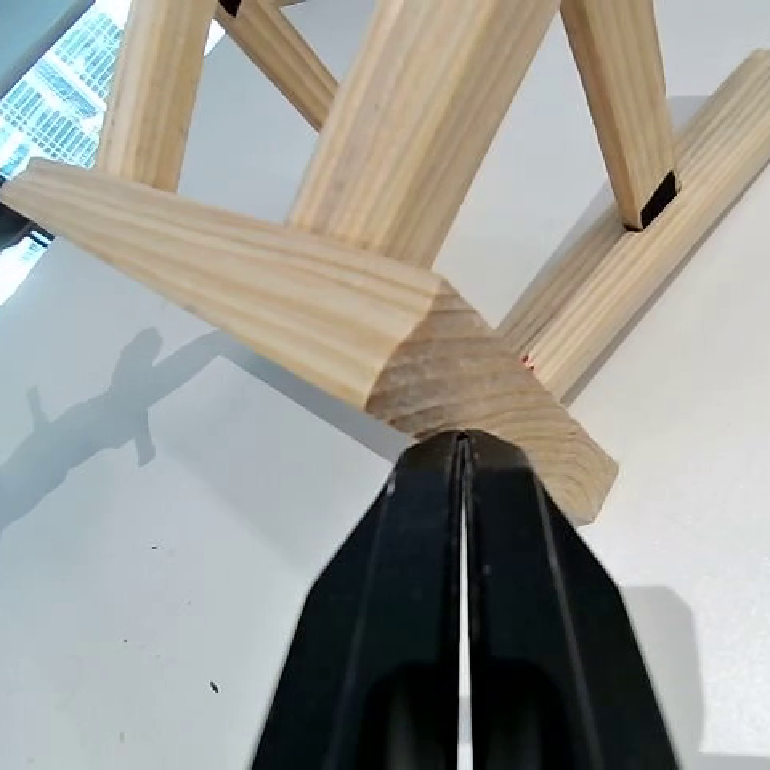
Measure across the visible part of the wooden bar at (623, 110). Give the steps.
Actual span: about 2.6 cm
Endpoints: (592, 116), (665, 104)
Span in pixels = sqrt((665 - 592)^2 + (116 - 104)^2) = 74 px
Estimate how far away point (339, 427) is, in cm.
26.3
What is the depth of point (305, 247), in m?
0.098
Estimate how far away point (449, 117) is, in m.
0.093
